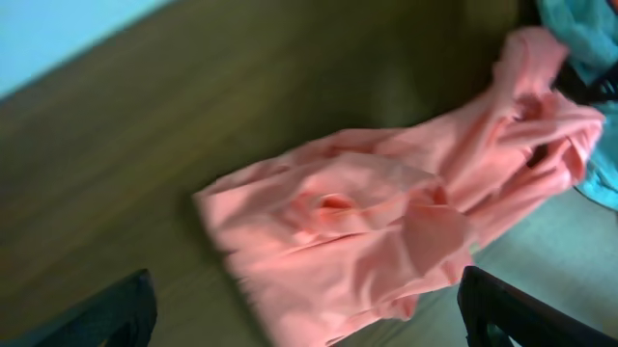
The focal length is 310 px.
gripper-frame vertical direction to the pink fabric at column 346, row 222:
down
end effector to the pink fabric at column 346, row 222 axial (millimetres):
86
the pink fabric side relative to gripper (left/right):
right
